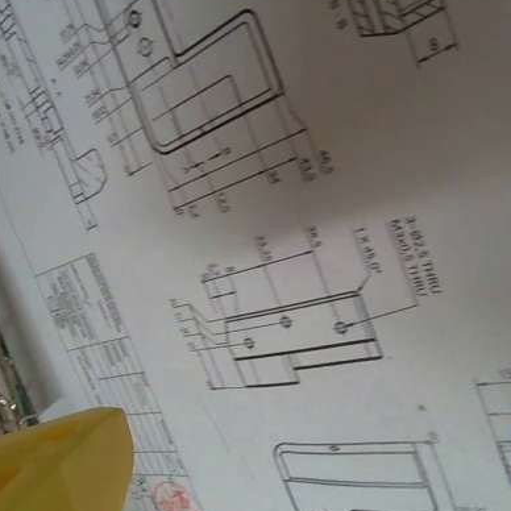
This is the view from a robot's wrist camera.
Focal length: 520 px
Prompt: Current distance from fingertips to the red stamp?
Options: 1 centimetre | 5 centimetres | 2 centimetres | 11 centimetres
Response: 11 centimetres

